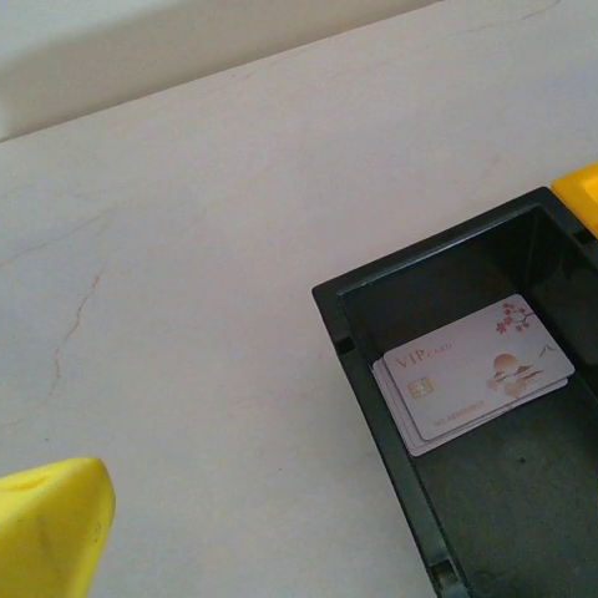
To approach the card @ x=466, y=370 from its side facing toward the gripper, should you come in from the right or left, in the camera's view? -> Left.
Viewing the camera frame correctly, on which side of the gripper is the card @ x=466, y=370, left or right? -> Right.
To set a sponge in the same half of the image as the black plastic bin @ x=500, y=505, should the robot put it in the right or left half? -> Right.
